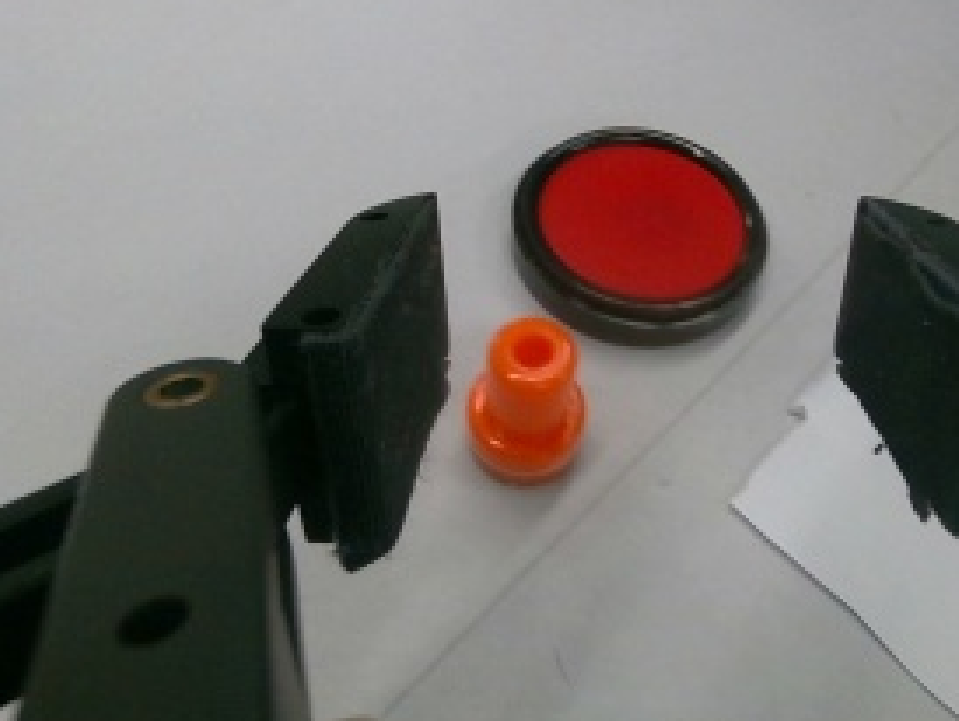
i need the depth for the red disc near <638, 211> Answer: 20.2 cm
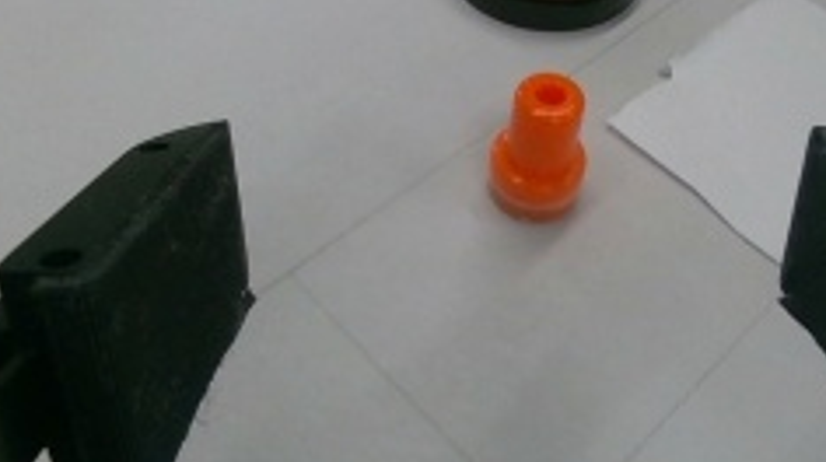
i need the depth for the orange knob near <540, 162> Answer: 19.2 cm
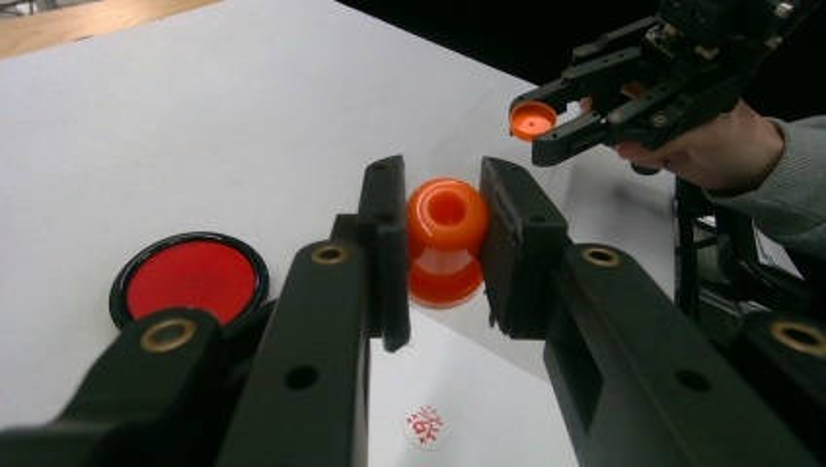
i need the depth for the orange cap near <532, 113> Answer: 25.0 cm
